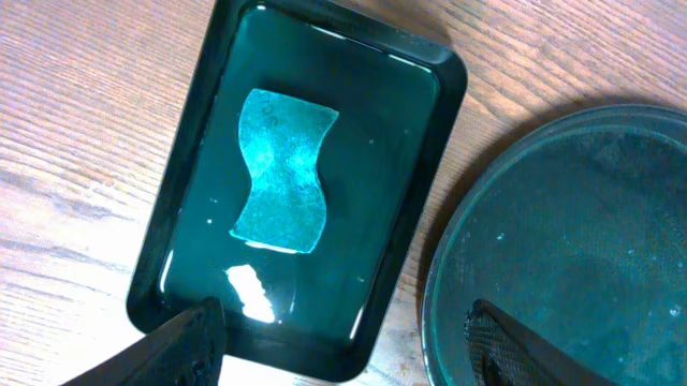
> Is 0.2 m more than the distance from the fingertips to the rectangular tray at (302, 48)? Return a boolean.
False
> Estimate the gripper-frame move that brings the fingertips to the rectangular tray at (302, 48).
Left 35 mm / up 54 mm / forward 232 mm
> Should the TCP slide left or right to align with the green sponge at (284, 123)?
Left
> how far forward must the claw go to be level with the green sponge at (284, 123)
181 mm
